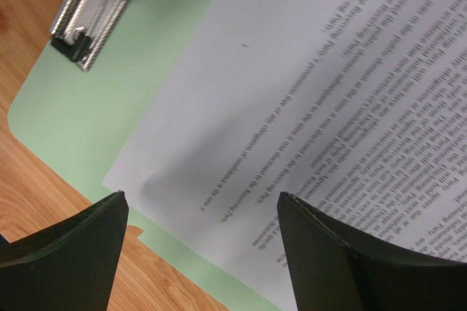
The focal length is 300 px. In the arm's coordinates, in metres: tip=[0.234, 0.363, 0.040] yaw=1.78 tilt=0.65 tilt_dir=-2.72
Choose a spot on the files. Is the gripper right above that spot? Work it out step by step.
Files: at (328, 105)
Where the gripper would land: (208, 186)
Gap right in the picture: about 0.061 m
Gap up in the picture: about 0.045 m
Picture right, in the arm's axes = (cos(yaw), sin(yaw)) = (cos(1.78), sin(1.78)) = (-0.208, 0.978)
Picture up, in the arm's axes = (-sin(yaw), cos(yaw)) = (-0.978, -0.208)
Move = gap right * picture right + gap up * picture up = 0.061 * (-0.208, 0.978) + 0.045 * (-0.978, -0.208) = (-0.057, 0.050) m
Goal = tip + move = (0.234, 0.363) + (-0.057, 0.050) = (0.177, 0.413) m
Distance to move = sqrt((-0.057)^2 + 0.050^2) = 0.076 m
Lined up (within 0.02 m)? 0.076 >= 0.02, so no
